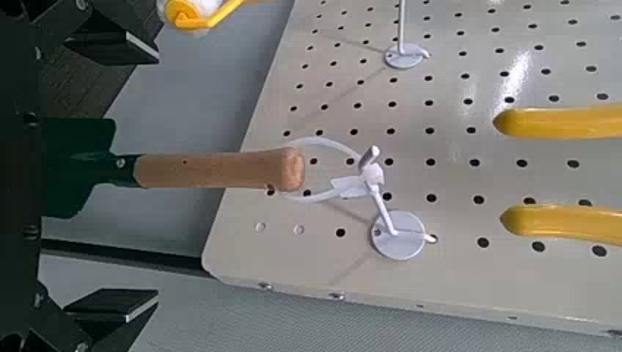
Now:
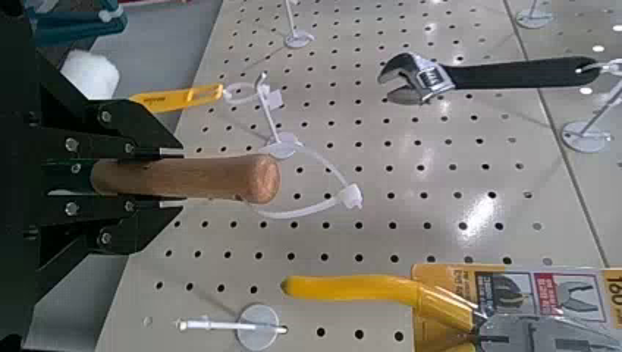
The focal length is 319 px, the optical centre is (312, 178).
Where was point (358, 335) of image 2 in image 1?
[537, 247]
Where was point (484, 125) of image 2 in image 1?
out of view
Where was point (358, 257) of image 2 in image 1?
[521, 162]
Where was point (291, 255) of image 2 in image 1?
[430, 161]
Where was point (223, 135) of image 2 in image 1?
[331, 51]
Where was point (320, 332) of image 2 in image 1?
[482, 242]
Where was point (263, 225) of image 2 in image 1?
[390, 131]
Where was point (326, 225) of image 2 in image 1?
[471, 130]
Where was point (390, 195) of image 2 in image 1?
[552, 99]
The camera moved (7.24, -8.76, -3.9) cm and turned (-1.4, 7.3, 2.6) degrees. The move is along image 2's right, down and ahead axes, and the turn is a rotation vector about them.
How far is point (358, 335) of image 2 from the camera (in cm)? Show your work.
Same point in image 1: (537, 247)
Lens distortion: small
With the camera's turn undone = (537, 247) rotated by (1.4, -7.3, -2.6) degrees = (482, 225)
Parallax in x = 482 - 358 = 124 px
Pixels from centre = 482 - 312 = 170 px
Depth = (focal length * move right - pixels from centre * move ahead) / parallax = (319 * 7.24 - 170 * (-3.9)) / 124 = (2309.56 - (-663)) / 124 = 2972.56 / 124 = 24.0 cm
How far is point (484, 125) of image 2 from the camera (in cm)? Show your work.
Same point in image 1: out of view, so can't triangulate
Estimated depth ~ 31.2 cm
